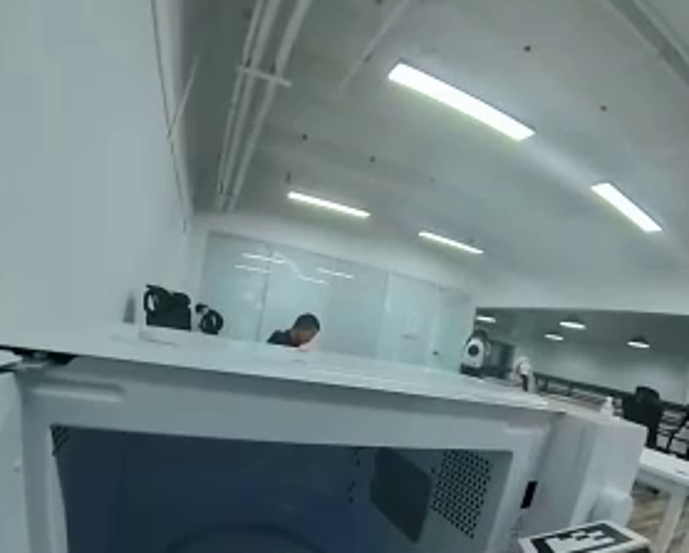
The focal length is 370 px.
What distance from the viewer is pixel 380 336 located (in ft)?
17.480

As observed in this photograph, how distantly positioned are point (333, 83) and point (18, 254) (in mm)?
3745

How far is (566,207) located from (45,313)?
564.0cm

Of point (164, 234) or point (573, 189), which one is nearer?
point (164, 234)

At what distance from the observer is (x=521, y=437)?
0.763 feet

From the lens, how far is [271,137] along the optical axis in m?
5.110

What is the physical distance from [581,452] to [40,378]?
1.067 ft

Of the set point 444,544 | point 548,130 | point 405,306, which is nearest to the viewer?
point 444,544

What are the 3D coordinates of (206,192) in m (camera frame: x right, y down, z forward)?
(-1.761, -1.152, 4.853)

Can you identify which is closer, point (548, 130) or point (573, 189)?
point (548, 130)

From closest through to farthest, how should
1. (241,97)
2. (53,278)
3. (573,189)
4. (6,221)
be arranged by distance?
(6,221) → (53,278) → (241,97) → (573,189)

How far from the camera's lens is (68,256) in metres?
0.982

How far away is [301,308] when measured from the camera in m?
5.137

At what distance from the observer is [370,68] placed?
139.93 inches

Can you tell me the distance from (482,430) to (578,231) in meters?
5.962

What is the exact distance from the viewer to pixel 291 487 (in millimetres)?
376

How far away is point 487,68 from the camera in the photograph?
3233 millimetres

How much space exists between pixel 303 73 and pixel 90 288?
10.876 ft

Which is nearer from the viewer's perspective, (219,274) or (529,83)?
(529,83)

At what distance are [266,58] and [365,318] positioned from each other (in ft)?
11.833

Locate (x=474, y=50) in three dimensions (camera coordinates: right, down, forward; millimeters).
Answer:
(1081, -1955, 3079)

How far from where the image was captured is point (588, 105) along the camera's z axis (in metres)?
3.214

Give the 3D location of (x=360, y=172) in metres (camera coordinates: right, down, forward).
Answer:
(0.229, -1.482, 5.468)
